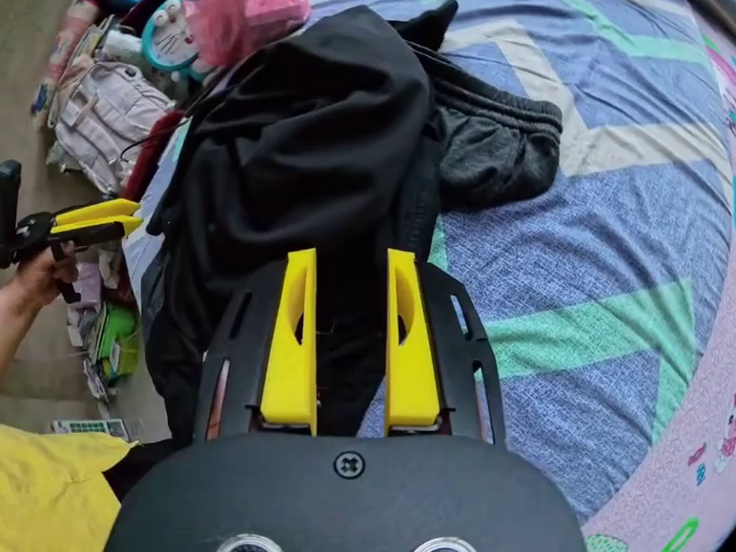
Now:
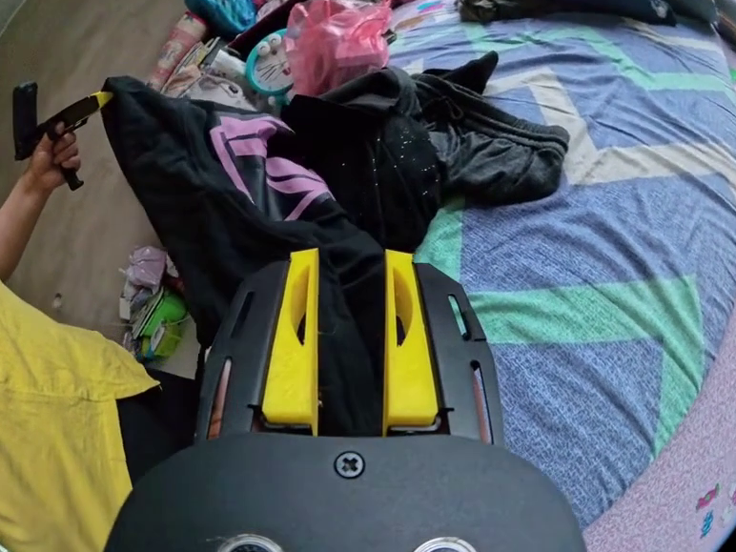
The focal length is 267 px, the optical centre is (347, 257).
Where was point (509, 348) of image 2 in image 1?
[517, 381]
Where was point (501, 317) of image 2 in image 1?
[506, 349]
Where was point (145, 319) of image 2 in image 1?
[98, 341]
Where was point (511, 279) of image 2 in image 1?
[512, 303]
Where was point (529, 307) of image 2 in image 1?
[535, 334]
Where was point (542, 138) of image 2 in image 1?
[533, 118]
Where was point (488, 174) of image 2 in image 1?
[474, 171]
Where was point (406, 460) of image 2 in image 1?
on the gripper
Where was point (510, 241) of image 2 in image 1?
[505, 254]
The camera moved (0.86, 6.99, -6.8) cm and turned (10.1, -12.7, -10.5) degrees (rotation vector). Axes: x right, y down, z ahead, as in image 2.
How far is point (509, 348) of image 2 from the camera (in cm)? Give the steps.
In image 1: (517, 381)
Lens distortion: too large to triangulate
Depth by eye ≈ 18.2 cm
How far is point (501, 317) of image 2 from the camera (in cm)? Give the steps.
In image 1: (506, 349)
Lens distortion: too large to triangulate
Depth by eye ≈ 19.7 cm
